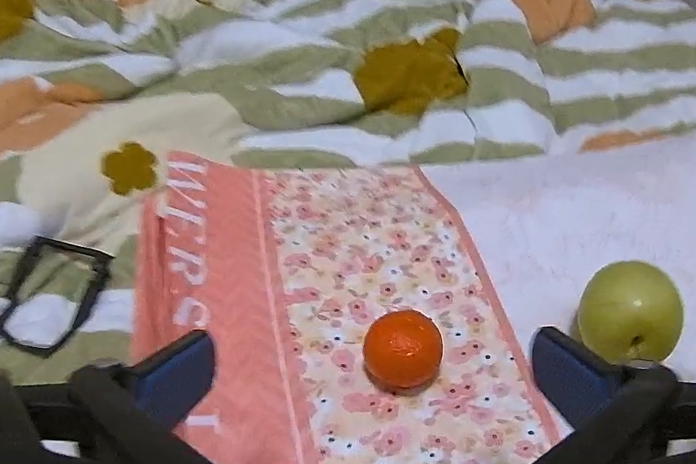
As far as I can tell, the pink floral-printed cloth is 29.6 centimeters from the camera.
In the depth comparison of the green-striped duvet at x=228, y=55 and the round green apple, the closer one is the round green apple.
The estimated width of the small round orange mandarin is 3.7 centimeters.
The straight-line distance between the round green apple at x=630, y=311 and the pink floral-printed cloth at x=374, y=259 is 13.8 centimeters.
Looking at the white quilted cover and the small round orange mandarin, the camera sits closer to the small round orange mandarin.
